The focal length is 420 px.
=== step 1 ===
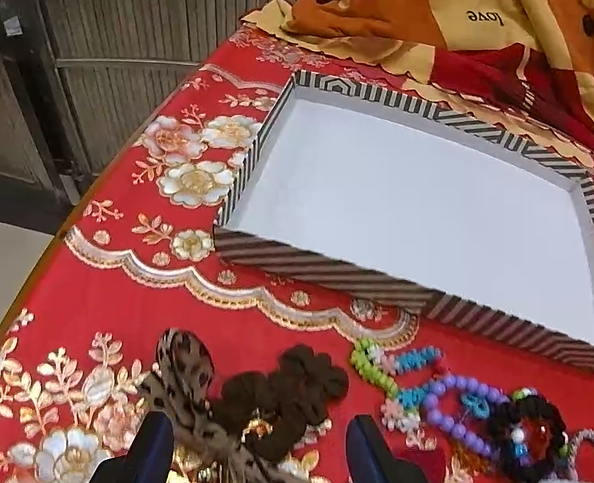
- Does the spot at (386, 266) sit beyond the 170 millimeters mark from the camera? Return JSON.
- {"value": true}
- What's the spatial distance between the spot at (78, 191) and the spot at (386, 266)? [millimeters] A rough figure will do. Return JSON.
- {"value_mm": 1337}
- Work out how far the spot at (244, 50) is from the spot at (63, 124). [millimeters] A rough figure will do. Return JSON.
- {"value_mm": 914}
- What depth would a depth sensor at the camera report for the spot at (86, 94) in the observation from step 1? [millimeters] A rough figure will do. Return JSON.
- {"value_mm": 1034}
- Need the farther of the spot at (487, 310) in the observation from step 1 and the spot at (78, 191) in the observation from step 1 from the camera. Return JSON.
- {"value": "spot at (78, 191) in the observation from step 1"}
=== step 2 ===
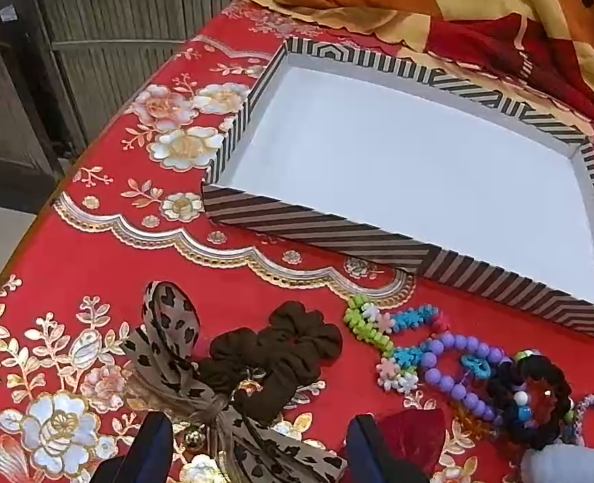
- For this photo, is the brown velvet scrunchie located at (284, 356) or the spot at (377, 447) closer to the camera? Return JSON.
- {"value": "spot at (377, 447)"}
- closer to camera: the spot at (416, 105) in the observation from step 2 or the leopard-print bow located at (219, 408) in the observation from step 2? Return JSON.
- {"value": "leopard-print bow located at (219, 408) in the observation from step 2"}
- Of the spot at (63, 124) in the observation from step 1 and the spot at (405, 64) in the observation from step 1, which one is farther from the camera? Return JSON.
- {"value": "spot at (63, 124) in the observation from step 1"}
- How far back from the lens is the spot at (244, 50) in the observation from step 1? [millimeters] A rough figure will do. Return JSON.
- {"value_mm": 495}
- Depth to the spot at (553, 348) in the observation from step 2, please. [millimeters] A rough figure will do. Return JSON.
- {"value_mm": 256}
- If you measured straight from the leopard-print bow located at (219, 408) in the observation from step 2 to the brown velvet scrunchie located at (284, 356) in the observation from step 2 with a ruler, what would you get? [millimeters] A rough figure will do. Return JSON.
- {"value_mm": 42}
